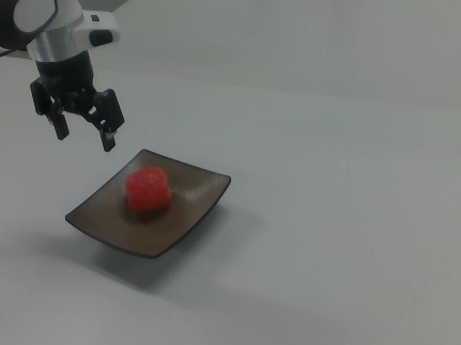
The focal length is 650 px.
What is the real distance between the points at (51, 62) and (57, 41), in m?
0.055
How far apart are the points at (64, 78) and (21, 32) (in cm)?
14.1
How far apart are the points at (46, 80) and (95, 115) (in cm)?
8.9
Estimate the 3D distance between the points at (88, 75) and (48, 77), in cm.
5.6
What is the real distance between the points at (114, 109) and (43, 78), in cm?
11.0
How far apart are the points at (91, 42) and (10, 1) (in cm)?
15.8
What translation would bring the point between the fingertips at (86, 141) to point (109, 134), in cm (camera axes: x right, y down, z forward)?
4.3, -1.3, -4.7
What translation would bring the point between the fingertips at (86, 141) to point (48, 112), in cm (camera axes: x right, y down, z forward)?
-5.5, -4.5, -1.4
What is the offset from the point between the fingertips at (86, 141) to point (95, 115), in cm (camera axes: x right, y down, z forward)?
2.5, -4.0, -6.0
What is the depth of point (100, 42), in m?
0.899
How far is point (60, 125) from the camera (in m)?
1.021
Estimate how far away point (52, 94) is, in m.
0.971
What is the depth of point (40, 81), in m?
0.984
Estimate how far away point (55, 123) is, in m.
1.010
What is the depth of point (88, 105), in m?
0.946
